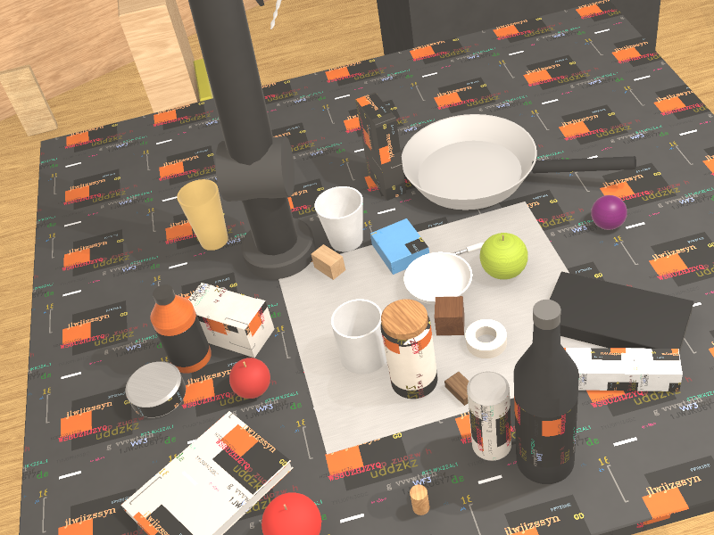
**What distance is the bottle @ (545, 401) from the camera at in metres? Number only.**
1.04

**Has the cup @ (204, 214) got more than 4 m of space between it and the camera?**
no

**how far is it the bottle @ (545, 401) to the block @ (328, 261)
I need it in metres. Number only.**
0.53

